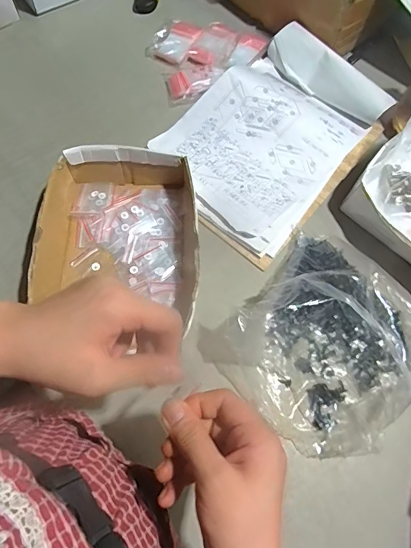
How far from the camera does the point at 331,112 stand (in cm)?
60.6

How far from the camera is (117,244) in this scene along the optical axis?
52.2 cm

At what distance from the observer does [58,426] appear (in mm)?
381

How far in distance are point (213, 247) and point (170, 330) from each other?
0.825 feet

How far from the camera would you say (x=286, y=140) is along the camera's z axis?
57.9 cm

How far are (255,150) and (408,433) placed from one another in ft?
1.34

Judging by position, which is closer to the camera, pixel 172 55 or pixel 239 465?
pixel 239 465

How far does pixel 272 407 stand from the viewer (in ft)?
1.55

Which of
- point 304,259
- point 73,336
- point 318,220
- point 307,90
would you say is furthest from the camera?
point 307,90

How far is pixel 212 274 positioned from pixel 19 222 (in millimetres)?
260

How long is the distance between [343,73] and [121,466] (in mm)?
589

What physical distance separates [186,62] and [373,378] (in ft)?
1.74

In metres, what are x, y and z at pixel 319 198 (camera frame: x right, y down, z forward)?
(0.160, -0.107, 0.570)

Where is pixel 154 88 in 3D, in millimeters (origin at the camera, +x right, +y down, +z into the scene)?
(-79, -288, 616)

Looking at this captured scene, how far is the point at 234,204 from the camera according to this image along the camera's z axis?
55.6 cm

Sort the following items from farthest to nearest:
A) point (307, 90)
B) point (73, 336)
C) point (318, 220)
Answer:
point (307, 90)
point (318, 220)
point (73, 336)

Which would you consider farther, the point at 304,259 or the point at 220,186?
the point at 220,186

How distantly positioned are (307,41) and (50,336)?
1.907 feet

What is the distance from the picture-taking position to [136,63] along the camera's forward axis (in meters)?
0.63

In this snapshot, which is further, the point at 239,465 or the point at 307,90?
the point at 307,90

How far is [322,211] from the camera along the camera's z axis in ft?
1.86

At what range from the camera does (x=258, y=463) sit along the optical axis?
278 mm

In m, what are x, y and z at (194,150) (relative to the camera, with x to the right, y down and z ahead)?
(-0.016, -0.179, 0.579)
